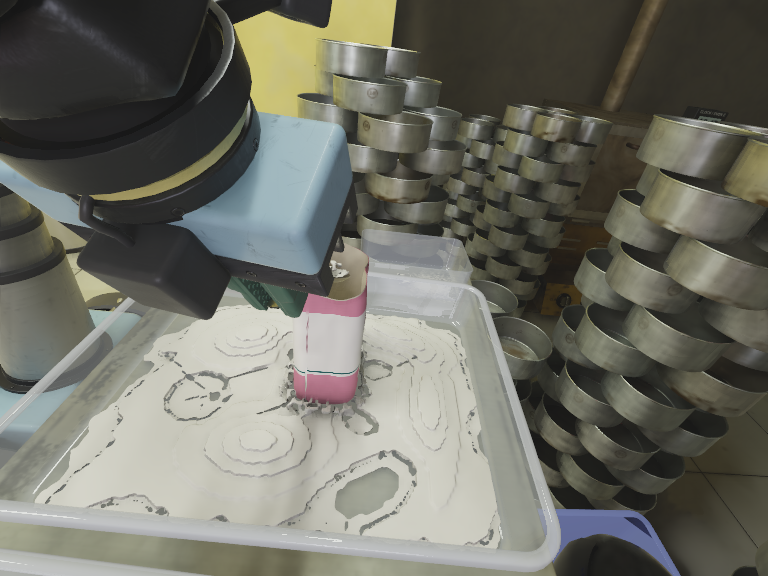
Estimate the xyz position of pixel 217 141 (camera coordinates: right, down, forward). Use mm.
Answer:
(-44, -39, 97)

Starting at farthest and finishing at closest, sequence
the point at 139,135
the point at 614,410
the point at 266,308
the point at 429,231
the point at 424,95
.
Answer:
the point at 429,231 > the point at 424,95 > the point at 614,410 > the point at 266,308 > the point at 139,135

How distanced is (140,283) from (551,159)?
1527 millimetres

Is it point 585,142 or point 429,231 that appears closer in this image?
point 429,231

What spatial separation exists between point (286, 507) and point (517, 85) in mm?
2455

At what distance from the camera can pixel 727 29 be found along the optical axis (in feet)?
6.599

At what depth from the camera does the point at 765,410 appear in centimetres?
146.5

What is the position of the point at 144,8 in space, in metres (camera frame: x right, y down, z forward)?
(-0.048, -0.056, 0.074)

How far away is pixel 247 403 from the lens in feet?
1.209

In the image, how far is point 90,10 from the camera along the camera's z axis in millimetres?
65

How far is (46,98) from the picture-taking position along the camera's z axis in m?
0.073

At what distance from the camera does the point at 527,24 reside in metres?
1.986

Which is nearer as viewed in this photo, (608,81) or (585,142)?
(585,142)

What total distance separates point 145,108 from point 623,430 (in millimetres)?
1049

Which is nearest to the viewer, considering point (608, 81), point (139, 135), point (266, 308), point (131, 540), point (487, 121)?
point (139, 135)

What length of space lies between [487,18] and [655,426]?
2134mm

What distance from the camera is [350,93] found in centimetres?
82.5

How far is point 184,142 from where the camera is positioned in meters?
0.090

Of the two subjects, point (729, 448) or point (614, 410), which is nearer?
point (614, 410)

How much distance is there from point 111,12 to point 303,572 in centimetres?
32.7

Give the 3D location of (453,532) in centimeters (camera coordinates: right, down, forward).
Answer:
(5.6, 19.7, 29.7)

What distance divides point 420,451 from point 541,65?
94.94 inches

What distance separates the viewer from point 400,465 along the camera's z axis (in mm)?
342
